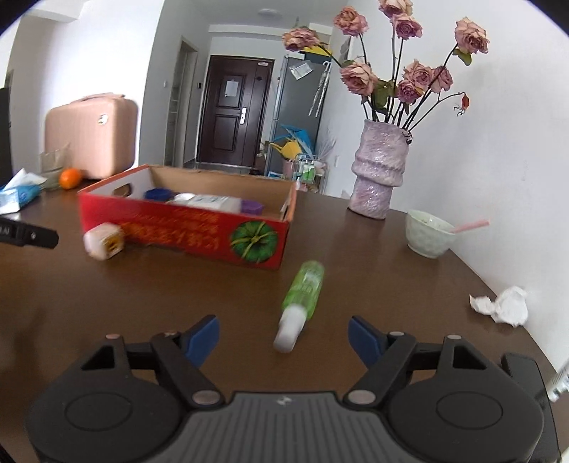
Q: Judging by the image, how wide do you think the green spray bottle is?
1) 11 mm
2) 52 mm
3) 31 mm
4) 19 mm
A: 3
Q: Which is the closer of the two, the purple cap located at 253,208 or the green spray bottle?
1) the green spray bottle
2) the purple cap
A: 1
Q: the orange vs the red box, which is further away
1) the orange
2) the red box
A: 1
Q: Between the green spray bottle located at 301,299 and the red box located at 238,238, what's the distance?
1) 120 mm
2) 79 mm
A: 1
